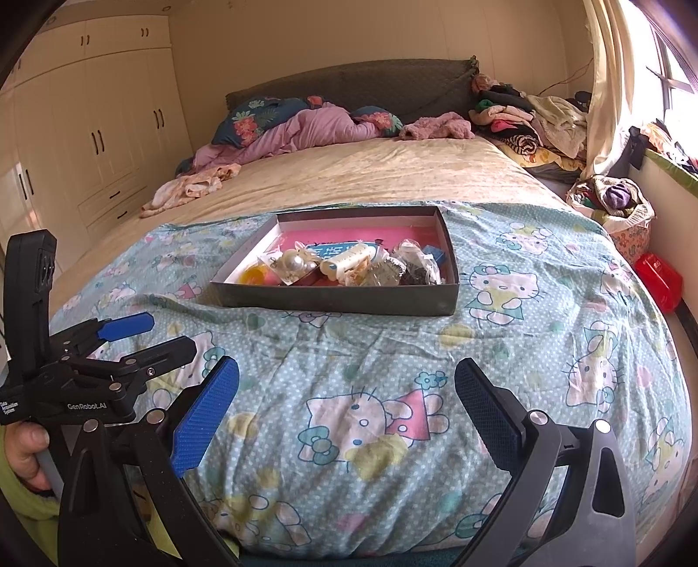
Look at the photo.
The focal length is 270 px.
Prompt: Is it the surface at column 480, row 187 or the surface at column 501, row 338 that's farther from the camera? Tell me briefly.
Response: Farther: the surface at column 480, row 187

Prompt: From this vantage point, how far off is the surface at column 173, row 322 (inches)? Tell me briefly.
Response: Maybe 12.6 in.

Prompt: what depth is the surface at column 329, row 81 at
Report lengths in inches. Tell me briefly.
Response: About 64.6 in.

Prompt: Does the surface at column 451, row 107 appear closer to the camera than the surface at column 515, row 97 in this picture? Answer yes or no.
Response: No.

